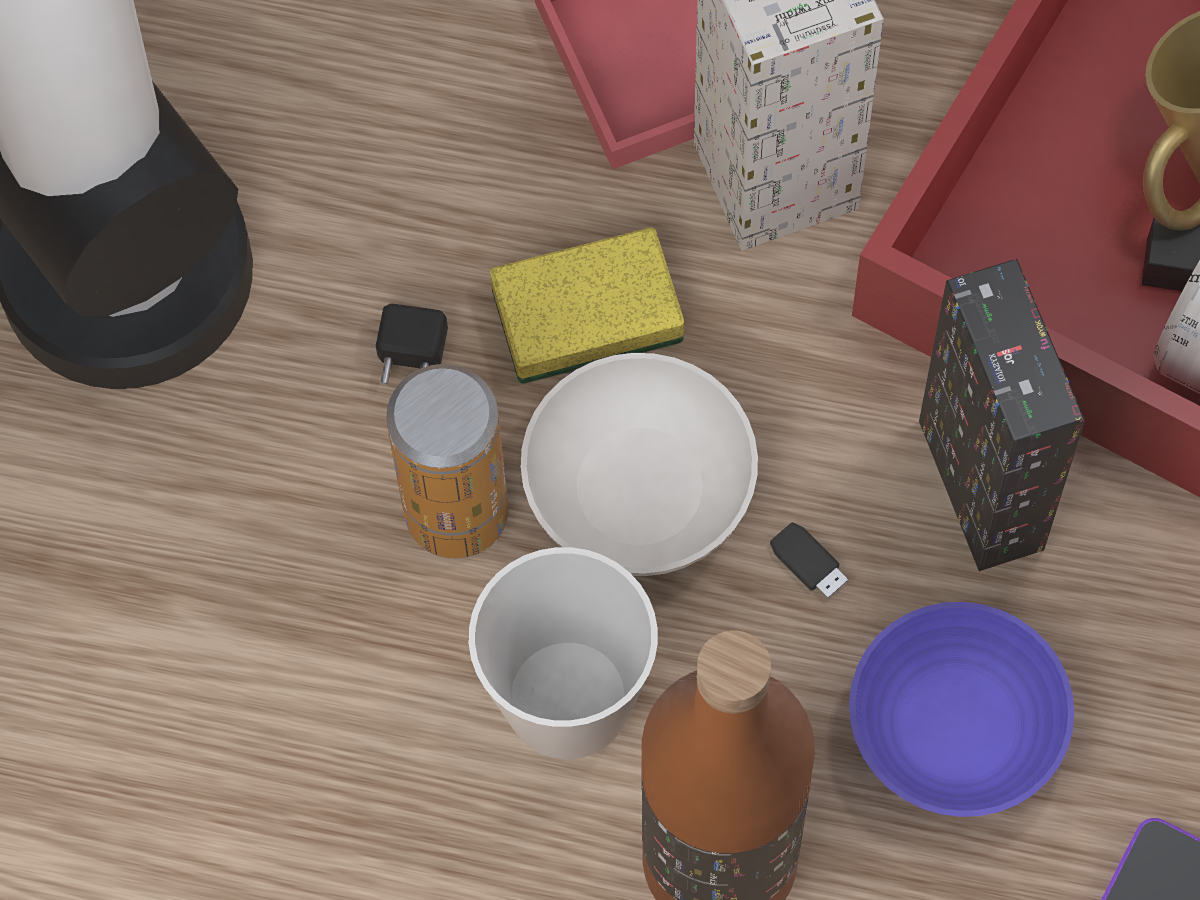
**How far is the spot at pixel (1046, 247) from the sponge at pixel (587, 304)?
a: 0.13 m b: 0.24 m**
b

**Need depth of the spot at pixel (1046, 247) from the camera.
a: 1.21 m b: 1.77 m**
b

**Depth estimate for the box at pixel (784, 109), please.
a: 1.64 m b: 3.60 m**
a

